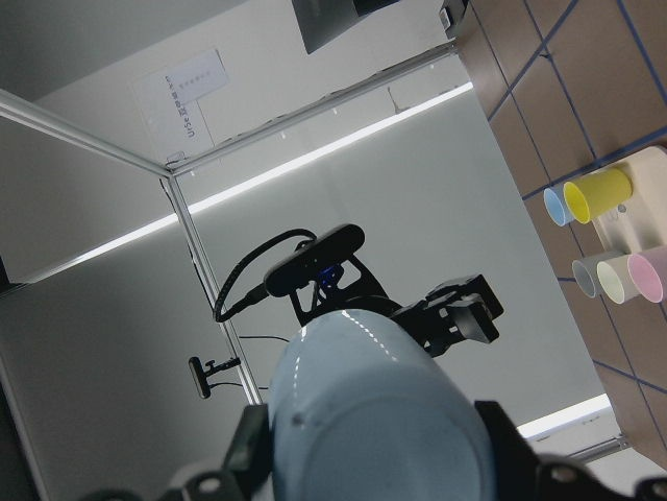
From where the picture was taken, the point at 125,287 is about 9 ft away.
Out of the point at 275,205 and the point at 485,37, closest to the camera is the point at 485,37.
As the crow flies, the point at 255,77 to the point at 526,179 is 6 ft.
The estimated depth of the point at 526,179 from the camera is 4 ft.
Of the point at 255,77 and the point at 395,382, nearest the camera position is the point at 395,382.
